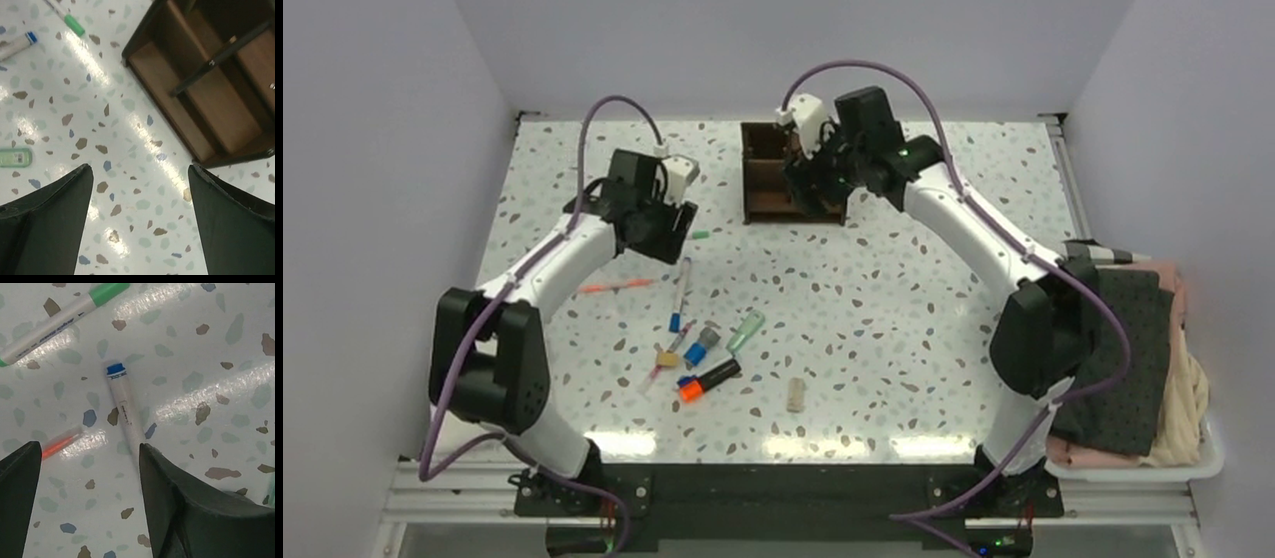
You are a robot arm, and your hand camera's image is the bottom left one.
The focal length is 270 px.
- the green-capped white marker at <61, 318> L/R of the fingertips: left
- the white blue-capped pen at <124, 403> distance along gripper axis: 6.1 centimeters
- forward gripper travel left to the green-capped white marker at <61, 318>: 10.6 centimeters
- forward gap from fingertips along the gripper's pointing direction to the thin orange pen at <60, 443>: 5.1 centimeters
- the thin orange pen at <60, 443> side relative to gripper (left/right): left
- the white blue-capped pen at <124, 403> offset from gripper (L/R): 2.5 centimeters right
